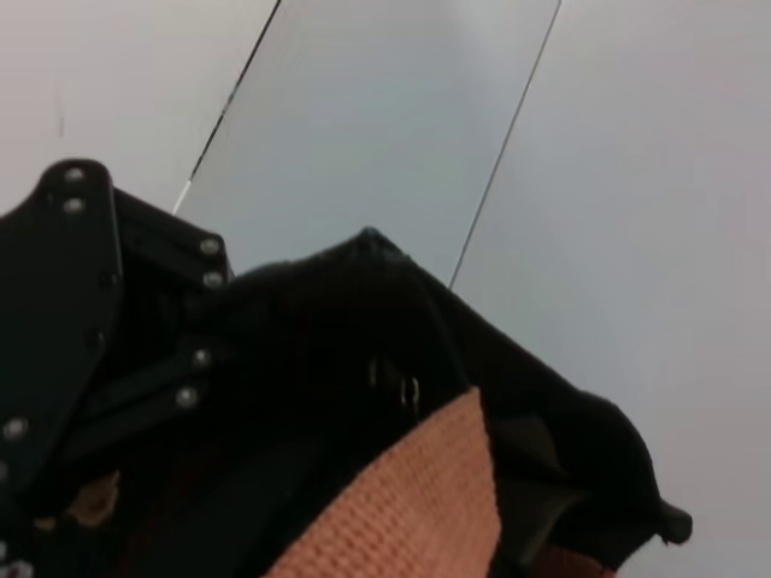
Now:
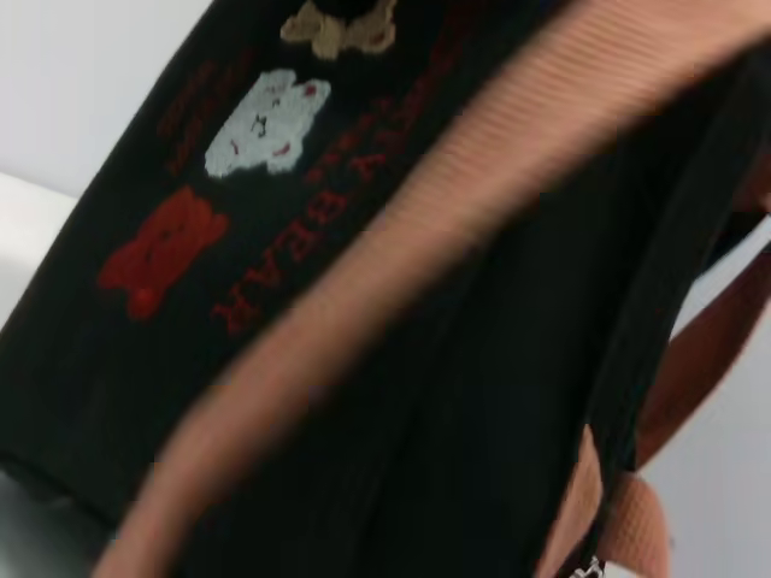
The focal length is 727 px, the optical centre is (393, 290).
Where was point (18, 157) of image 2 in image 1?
out of view
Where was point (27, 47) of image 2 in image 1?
out of view
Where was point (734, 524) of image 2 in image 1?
out of view
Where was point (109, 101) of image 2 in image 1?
out of view
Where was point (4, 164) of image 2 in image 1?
out of view
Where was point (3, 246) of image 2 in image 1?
out of view
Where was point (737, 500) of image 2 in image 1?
out of view
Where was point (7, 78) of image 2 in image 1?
out of view
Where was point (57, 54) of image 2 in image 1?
out of view
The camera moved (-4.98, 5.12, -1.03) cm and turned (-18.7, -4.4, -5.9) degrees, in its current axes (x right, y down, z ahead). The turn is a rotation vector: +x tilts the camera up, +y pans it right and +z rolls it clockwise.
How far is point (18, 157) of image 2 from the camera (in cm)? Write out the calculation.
Match in image 1: out of view, so can't triangulate
Depth ≈ 68.1 cm
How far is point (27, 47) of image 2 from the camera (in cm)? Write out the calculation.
Match in image 1: out of view, so can't triangulate
Depth ≈ 65.6 cm
